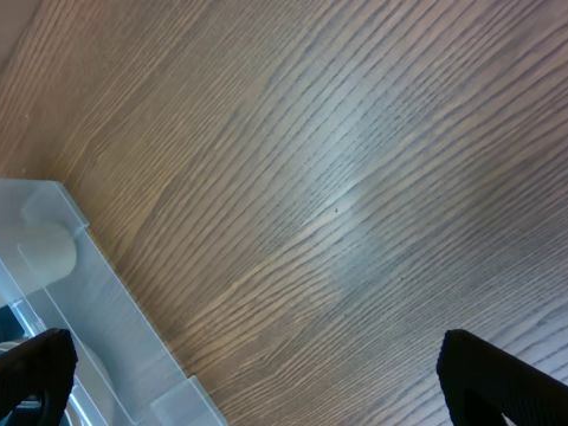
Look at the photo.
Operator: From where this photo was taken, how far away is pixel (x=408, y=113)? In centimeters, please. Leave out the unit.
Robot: 30.9
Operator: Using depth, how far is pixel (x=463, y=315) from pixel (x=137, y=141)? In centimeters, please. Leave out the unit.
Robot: 33.9
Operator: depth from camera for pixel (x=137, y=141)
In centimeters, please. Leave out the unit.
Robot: 38.4
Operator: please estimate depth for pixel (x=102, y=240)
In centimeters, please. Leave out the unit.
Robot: 41.7
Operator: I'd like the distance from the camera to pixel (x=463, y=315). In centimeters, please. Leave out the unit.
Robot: 32.0
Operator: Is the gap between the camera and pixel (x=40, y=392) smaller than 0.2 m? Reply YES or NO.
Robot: YES
